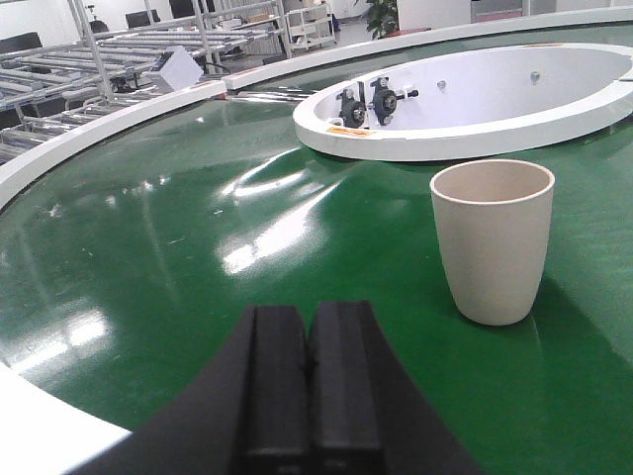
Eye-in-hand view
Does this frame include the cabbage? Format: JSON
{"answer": false}
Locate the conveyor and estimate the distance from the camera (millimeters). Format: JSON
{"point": [199, 228], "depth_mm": 592}
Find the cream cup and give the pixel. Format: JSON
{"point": [492, 242]}
